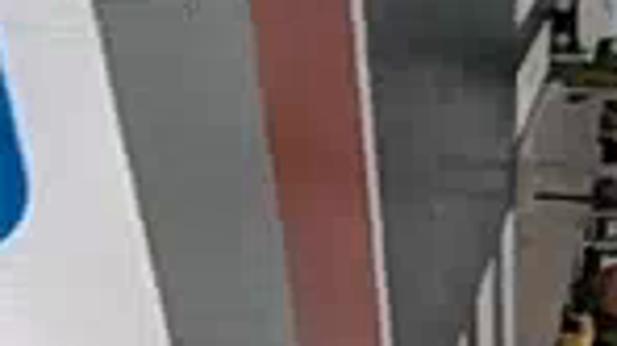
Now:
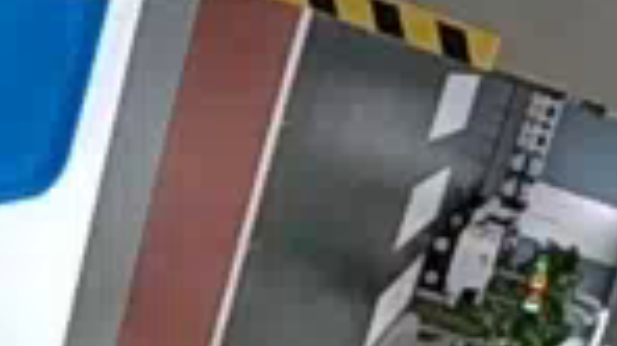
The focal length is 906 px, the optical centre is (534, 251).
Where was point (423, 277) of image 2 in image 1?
[554, 42]
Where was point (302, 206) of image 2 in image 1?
[408, 14]
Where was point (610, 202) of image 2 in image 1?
out of view
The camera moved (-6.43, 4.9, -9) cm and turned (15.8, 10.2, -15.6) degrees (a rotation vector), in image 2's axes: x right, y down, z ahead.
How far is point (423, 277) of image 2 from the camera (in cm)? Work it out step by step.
Match in image 1: (554, 42)
Lens distortion: small
Without the rotation = (554, 42) rotated by (-15.8, -10.2, 15.6) degrees = (415, 283)
Disparity in x = 415 − 423 = -8 px, too small to triangulate
Depth ≈ 979.7 cm
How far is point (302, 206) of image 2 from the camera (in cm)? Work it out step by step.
Match in image 1: (408, 14)
Lens distortion: small
Without the rotation = (408, 14) rotated by (-15.8, -10.2, 15.6) degrees = (283, 216)
Disparity in x = 283 − 302 = -19 px
Pixels from centre = 283 − 534 = -251 px
Depth = (focal length × move right − pixels from centre × move ahead) ÷ disparity = (906 × (-6.43) − (-251) × (-9)) ÷ (-19) = (-5825.58 − 2259) ÷ (-19) = -8084.58 ÷ (-19) = 425.5 cm
